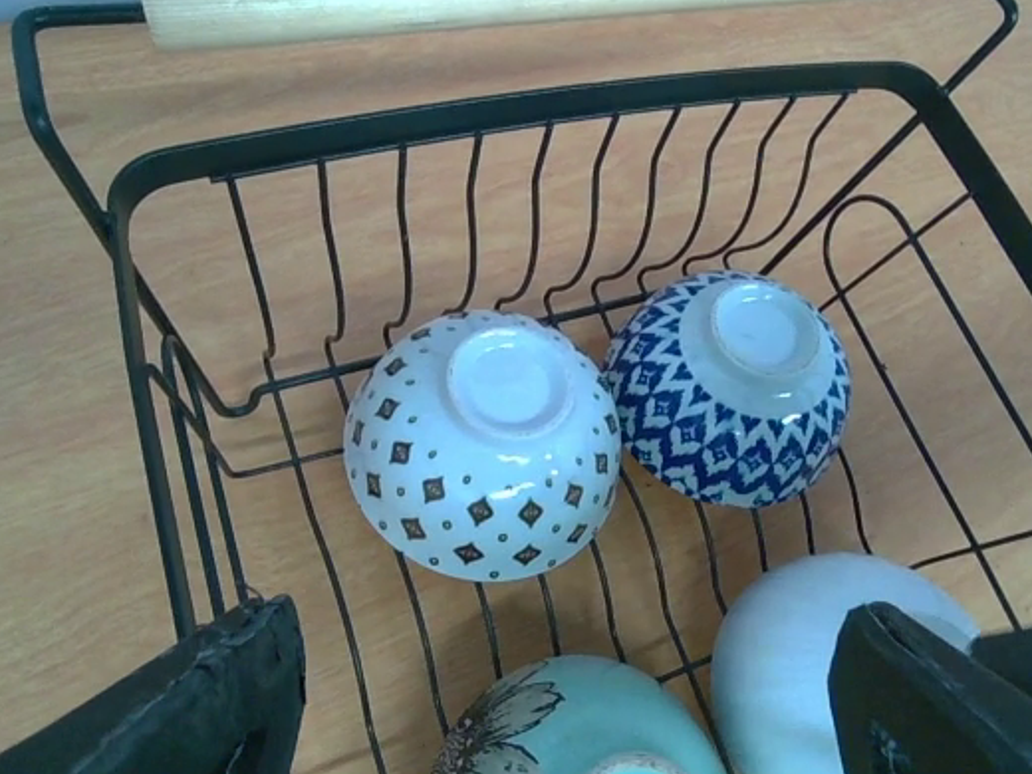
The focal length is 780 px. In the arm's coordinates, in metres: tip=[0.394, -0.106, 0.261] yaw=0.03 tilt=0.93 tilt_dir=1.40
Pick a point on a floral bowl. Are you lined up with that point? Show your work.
Floral bowl: pixel (574, 757)
Where the gripper would land if lowered vertically: (408, 713)
Gap right in the image ≈ 0.050 m
Gap up in the image ≈ -0.014 m
Image right, in the arm's axes = (cos(yaw), sin(yaw)) = (cos(0.03), sin(0.03)) = (1.000, 0.030)
Image up, in the arm's axes = (-sin(yaw), cos(yaw)) = (-0.030, 1.000)
Move = gap right · image right + gap up · image up = 0.050 · (1.000, 0.030) + (-0.014) · (-0.030, 1.000) = (0.050, -0.013) m
Target = tip + move = (0.394, -0.106) + (0.050, -0.013) = (0.444, -0.119) m
Length of the move = √(0.050² + (-0.013)²) = 0.052 m
Lined up (within 0.02 m)? 0.052 ≥ 0.02, so no
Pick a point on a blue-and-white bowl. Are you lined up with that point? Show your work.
Blue-and-white bowl: pixel (729, 370)
Where the gripper would land if lowered vertically: (408, 713)
Gap right in the image ≈ 0.112 m
Gap up in the image ≈ 0.129 m
Image right, in the arm's axes = (cos(yaw), sin(yaw)) = (cos(0.03), sin(0.03)) = (1.000, 0.030)
Image up, in the arm's axes = (-sin(yaw), cos(yaw)) = (-0.030, 1.000)
Move = gap right · image right + gap up · image up = 0.112 · (1.000, 0.030) + 0.129 · (-0.030, 1.000) = (0.108, 0.132) m
Target = tip + move = (0.394, -0.106) + (0.108, 0.132) = (0.502, 0.026) m
Length of the move = √(0.108² + 0.132²) = 0.171 m
Lined up (within 0.02 m)? 0.171 ≥ 0.02, so no
